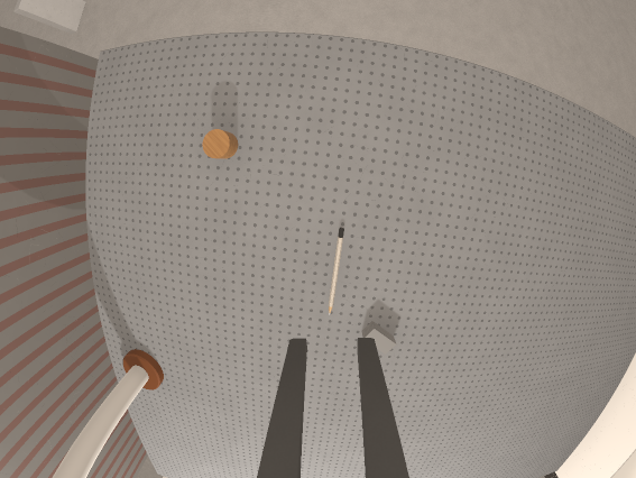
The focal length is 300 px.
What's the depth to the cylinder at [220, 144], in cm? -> about 34.5 cm
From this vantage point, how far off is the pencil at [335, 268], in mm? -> about 408 mm
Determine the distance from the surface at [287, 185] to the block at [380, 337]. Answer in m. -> about 0.255 m
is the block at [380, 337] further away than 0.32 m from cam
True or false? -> true
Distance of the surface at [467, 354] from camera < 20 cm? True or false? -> false
